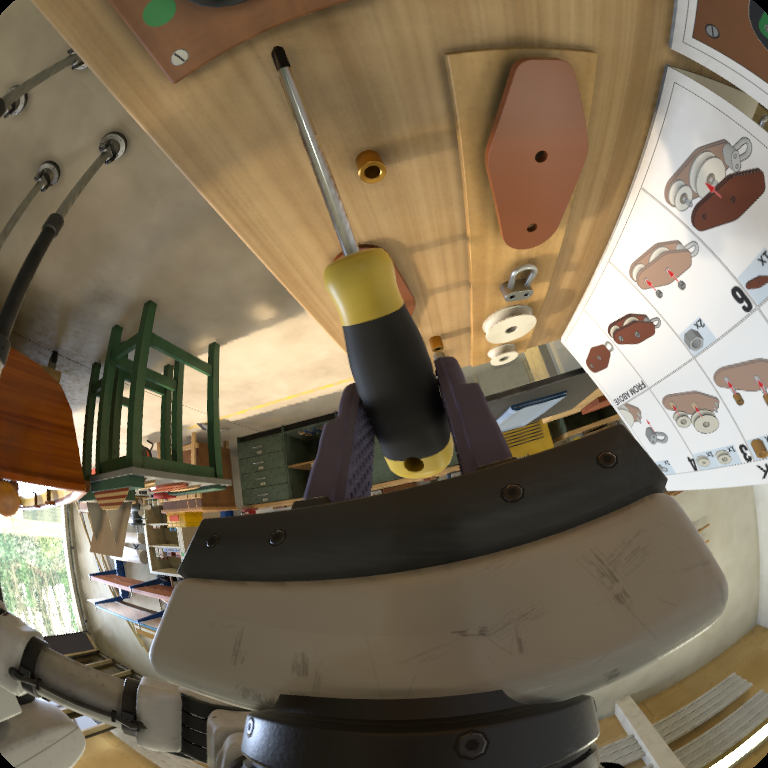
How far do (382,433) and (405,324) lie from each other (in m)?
0.05

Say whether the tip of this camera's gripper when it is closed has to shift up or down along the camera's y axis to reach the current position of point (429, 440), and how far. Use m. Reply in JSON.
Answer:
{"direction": "down", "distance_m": 0.021}

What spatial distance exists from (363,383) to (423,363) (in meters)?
0.02

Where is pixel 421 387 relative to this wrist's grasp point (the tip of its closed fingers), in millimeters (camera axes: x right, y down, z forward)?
(5, -1, -32)

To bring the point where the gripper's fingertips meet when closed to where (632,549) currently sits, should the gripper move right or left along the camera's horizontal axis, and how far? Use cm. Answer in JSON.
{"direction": "right", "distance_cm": 2.9}

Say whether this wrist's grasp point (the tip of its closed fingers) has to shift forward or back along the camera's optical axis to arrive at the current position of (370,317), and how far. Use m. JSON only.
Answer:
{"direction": "back", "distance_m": 0.040}

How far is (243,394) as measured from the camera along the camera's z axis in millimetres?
2399

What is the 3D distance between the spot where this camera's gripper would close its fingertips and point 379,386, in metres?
0.03

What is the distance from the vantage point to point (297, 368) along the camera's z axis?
2.19m

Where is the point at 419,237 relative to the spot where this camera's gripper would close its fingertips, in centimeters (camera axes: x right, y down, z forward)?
(1.7, -11.0, 6.8)

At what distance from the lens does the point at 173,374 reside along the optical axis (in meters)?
1.67

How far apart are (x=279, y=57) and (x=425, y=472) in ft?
0.62

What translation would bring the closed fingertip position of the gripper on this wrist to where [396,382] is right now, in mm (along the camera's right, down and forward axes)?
(-5, -2, -34)

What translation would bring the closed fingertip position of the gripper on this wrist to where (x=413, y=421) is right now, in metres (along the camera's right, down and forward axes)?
(0.002, 0.013, -0.027)

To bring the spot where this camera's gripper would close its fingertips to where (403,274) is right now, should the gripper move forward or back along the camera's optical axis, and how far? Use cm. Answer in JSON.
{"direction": "forward", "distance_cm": 10.6}

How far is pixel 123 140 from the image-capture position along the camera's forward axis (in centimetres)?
51.1

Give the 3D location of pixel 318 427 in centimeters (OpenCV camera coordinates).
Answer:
(-68.3, 45.3, 328.0)

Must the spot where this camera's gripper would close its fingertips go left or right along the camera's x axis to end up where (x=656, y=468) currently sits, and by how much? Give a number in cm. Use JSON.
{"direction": "right", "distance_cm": 4.2}

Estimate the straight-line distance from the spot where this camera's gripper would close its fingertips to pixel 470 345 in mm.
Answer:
290

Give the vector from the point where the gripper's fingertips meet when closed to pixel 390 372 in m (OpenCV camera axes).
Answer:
(-0.007, -0.006, -0.035)
